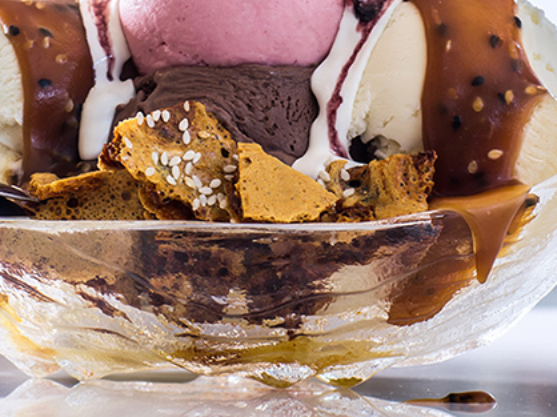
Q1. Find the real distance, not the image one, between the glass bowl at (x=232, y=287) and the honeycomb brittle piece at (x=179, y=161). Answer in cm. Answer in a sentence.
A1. As the crow flies, the glass bowl at (x=232, y=287) to the honeycomb brittle piece at (x=179, y=161) is 3.5 centimeters.

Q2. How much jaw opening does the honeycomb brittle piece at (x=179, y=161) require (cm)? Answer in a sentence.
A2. The span of the honeycomb brittle piece at (x=179, y=161) from edge to edge is 3.1 centimeters.

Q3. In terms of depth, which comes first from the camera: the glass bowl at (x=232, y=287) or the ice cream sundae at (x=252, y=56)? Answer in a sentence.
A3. Out of the glass bowl at (x=232, y=287) and the ice cream sundae at (x=252, y=56), closest to the camera is the glass bowl.

